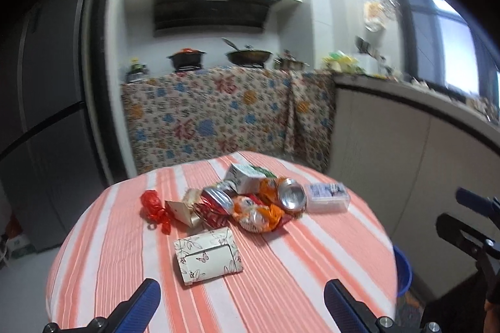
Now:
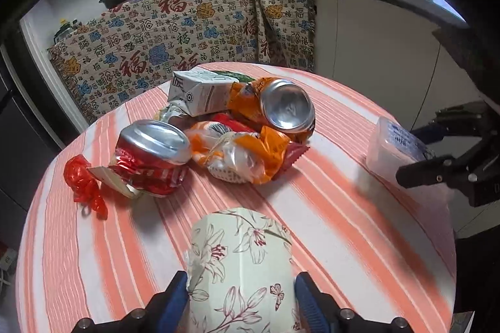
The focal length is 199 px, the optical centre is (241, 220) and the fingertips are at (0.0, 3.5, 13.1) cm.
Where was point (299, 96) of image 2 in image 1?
[300, 190]
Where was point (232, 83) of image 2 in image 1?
[263, 177]
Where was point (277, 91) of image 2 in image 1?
[288, 186]
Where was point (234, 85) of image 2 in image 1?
[264, 179]
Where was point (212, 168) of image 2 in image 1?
[242, 221]
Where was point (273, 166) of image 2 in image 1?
[273, 223]
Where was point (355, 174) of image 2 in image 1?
[321, 236]
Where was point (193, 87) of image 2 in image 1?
[242, 176]
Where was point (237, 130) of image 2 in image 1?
[258, 204]
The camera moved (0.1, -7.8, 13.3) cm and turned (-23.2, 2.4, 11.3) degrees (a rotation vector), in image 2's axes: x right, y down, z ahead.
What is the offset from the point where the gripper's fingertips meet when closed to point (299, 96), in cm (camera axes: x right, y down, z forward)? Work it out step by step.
In image 1: (300, 190)
Lens distortion: too large to triangulate
Depth by eye ≈ 16.0 cm
Right of the camera ≈ 5.7 cm
Down from the camera ≈ -12.1 cm
Offset = (right, down, depth) - fingertips = (5.7, -12.1, 16.0) - (0.0, 3.5, 13.1) = (5.7, -15.6, 2.9) cm
Is that point where the fingertips would close? no
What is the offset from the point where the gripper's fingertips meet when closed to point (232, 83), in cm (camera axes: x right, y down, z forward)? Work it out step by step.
In image 1: (263, 177)
Lens distortion: too large to triangulate
Depth by eye ≈ 17.4 cm
Right of the camera ≈ -1.0 cm
Down from the camera ≈ -14.6 cm
Offset = (right, down, depth) - fingertips = (-1.0, -14.6, 17.4) - (0.0, 3.5, 13.1) = (-1.0, -18.1, 4.3) cm
Is that point where the fingertips would close? no
